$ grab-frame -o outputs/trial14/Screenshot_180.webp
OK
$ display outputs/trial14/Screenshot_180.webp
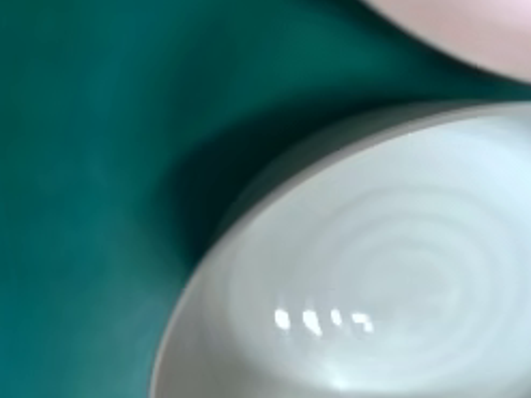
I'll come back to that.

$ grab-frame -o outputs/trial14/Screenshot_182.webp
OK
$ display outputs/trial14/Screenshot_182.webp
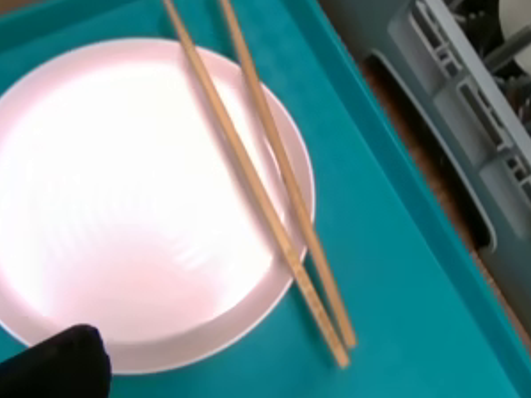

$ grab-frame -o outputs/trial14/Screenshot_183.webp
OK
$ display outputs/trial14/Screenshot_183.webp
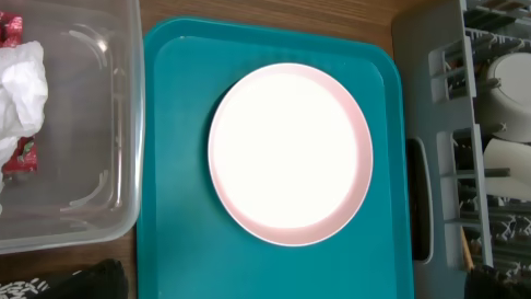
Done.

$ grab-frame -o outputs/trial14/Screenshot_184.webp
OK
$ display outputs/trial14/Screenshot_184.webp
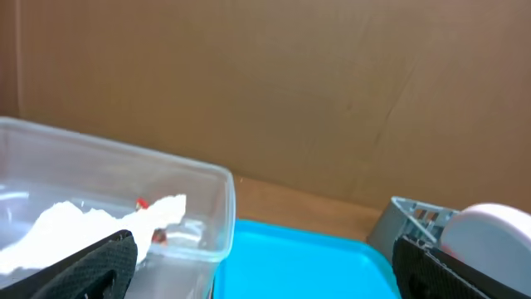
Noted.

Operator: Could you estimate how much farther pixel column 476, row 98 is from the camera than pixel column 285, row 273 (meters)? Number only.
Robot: 0.226
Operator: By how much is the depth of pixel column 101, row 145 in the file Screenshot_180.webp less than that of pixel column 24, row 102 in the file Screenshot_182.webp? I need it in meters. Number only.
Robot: 0.189
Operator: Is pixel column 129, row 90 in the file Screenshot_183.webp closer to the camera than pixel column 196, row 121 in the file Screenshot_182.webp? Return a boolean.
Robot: true
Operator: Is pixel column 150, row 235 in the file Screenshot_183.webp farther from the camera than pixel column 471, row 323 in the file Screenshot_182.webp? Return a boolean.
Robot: false
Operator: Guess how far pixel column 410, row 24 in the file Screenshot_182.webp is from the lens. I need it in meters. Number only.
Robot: 0.330
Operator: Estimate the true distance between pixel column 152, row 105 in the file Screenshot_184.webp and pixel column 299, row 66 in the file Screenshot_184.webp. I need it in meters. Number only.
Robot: 0.332
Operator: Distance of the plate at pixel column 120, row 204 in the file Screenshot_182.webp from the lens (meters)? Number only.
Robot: 0.355
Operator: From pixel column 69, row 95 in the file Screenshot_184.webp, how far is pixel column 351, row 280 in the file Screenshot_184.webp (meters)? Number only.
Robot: 0.675
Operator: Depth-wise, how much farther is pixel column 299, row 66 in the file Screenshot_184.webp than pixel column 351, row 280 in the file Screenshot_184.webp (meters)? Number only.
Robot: 0.152
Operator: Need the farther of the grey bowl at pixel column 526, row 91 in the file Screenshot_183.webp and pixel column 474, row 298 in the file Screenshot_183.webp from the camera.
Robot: grey bowl at pixel column 526, row 91 in the file Screenshot_183.webp
